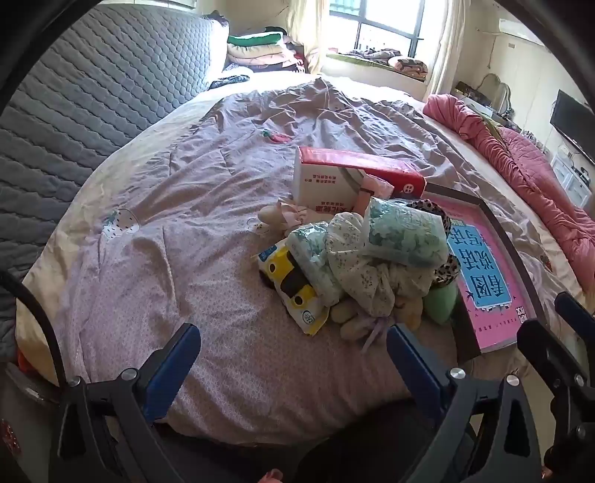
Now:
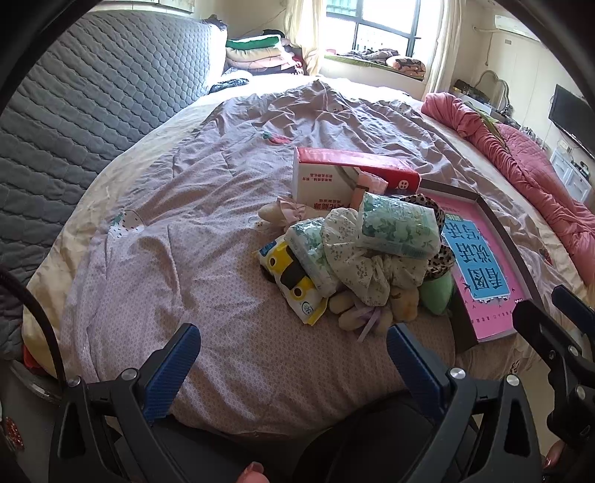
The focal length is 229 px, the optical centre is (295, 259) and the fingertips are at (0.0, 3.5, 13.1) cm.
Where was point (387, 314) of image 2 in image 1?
[390, 323]
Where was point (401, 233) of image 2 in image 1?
[409, 242]
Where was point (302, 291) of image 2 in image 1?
[303, 300]
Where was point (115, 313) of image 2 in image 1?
[108, 318]
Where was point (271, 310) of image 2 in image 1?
[270, 318]
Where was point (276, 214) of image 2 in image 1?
[276, 216]
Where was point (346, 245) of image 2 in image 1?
[351, 253]
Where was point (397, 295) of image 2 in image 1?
[402, 305]
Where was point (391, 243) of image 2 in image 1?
[398, 253]
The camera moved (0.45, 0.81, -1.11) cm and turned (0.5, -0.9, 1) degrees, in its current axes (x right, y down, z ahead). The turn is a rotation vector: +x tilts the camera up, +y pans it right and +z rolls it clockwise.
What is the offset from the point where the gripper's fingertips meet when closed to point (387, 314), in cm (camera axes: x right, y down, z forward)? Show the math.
In image 1: (390, 323)
Lens distortion: too large to triangulate
Depth by eye ≈ 21.2 cm
Right of the camera ≈ 9.3 cm
Down from the camera ≈ 5.5 cm
From the fingertips = (right, down, depth) − fingertips = (9.3, 5.5, 21.2) − (0.0, 3.5, 13.1) = (9.3, 2.0, 8.1) cm
If I closed now, would that point be between the fingertips? no
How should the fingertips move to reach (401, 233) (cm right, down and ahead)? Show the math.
In image 1: (409, 242)
Lens distortion: too large to triangulate
Depth by eye ≈ 17.6 cm
Right of the camera ≈ 8.9 cm
Down from the camera ≈ -2.2 cm
From the fingertips = (right, down, depth) − fingertips = (8.9, -2.2, 17.6) − (0.0, 3.5, 13.1) = (8.9, -5.7, 4.5) cm
If I closed now, would that point be between the fingertips? no
